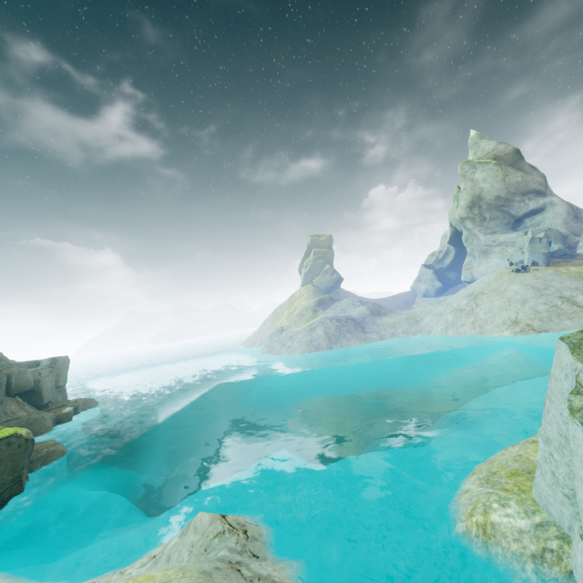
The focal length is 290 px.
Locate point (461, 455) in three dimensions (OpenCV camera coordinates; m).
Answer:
(6.03, 5.84, 10.35)

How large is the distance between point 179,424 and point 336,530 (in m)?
37.2

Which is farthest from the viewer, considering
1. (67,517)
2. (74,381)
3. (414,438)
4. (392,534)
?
(74,381)

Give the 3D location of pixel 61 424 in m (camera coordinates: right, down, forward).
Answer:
(-18.35, 10.64, 23.25)

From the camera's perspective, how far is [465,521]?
688cm

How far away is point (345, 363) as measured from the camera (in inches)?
1417

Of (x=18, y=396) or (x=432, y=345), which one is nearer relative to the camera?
(x=18, y=396)

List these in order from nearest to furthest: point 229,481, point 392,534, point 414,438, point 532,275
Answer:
point 392,534 < point 229,481 < point 414,438 < point 532,275

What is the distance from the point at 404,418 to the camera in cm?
2389

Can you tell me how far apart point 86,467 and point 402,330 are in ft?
126

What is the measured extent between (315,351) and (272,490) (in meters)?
30.8

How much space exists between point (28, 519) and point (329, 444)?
21.3 metres

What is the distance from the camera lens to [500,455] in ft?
29.6

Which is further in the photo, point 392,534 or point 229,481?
point 229,481

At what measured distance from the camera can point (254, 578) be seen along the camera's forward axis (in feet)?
18.8

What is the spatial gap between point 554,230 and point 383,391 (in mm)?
32808

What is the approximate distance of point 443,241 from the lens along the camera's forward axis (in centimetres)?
7131

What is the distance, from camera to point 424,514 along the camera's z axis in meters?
7.87

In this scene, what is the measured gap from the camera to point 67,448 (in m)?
23.3

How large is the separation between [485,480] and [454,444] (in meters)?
4.32

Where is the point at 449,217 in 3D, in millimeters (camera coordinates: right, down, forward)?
(32091, -15074, 59188)

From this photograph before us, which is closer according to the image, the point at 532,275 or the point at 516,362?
the point at 516,362

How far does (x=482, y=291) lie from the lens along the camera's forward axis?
36.7 meters
